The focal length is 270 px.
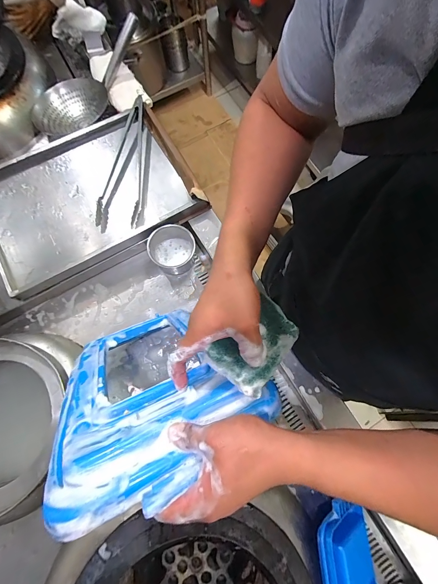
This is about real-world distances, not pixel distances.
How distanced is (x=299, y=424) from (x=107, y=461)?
0.503 metres

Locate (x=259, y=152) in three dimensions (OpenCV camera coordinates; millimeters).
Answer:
(52, -176, 336)

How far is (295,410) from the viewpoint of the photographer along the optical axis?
0.681 m

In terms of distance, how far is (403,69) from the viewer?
6.04 inches

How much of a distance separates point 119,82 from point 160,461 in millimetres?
1025

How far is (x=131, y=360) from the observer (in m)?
0.707

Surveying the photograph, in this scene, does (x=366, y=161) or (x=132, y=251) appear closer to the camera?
(x=366, y=161)

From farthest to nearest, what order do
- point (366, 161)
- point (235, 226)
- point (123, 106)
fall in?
1. point (123, 106)
2. point (235, 226)
3. point (366, 161)

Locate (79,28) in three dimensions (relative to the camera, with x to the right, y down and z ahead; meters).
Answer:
(-0.429, -0.811, 0.825)

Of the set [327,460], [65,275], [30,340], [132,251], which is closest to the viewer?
[327,460]

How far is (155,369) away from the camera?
28.14 inches

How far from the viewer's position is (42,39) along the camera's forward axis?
94.6cm

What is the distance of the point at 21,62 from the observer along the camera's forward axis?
850 mm

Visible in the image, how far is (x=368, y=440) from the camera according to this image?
27.8 centimetres

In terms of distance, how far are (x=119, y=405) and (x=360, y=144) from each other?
14.74 inches

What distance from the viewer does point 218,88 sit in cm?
177.6

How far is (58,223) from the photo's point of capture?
751 millimetres

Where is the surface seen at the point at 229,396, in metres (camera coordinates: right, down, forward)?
(0.014, 0.128, 0.342)

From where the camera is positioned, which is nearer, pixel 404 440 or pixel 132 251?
pixel 404 440

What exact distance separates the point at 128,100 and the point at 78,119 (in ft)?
0.577

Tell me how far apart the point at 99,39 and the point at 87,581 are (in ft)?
4.388

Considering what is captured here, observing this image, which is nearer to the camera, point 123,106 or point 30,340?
point 30,340

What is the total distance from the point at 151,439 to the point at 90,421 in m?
0.096
